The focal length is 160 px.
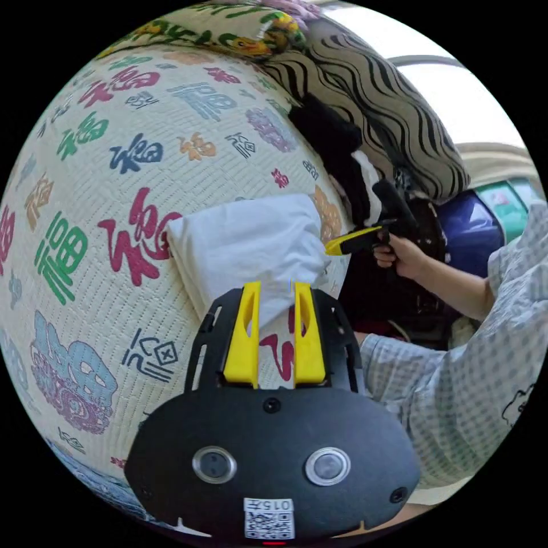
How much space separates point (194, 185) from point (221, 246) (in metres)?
0.120

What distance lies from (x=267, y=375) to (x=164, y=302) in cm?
22.2

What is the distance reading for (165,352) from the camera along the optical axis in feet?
0.556

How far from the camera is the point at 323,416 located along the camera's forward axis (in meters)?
0.041

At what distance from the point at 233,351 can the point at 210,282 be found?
0.412 feet

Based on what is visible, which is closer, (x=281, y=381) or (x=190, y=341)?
(x=190, y=341)

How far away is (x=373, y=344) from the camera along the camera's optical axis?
0.382 m

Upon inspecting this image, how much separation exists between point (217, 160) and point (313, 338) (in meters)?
0.307

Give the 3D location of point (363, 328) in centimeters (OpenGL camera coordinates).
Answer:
(63.5, -35.3, -104.0)

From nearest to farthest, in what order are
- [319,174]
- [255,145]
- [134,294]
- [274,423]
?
[274,423] < [134,294] < [255,145] < [319,174]

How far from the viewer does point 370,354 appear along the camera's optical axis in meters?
0.369

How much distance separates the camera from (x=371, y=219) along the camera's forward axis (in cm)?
50.8

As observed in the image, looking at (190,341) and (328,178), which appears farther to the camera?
(328,178)

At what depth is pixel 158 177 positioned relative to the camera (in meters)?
0.162

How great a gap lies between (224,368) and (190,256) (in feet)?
0.478

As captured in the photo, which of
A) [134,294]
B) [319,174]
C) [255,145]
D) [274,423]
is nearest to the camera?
[274,423]

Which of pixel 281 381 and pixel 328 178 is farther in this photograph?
pixel 328 178

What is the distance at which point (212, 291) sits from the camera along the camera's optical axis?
179mm

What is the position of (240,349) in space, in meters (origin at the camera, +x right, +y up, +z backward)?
(-0.017, -0.033, -0.072)

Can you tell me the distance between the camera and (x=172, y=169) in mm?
174

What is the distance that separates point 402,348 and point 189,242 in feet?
1.684

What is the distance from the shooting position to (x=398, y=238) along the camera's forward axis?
0.749 ft

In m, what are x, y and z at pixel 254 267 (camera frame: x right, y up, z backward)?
(-0.030, 0.017, -0.210)
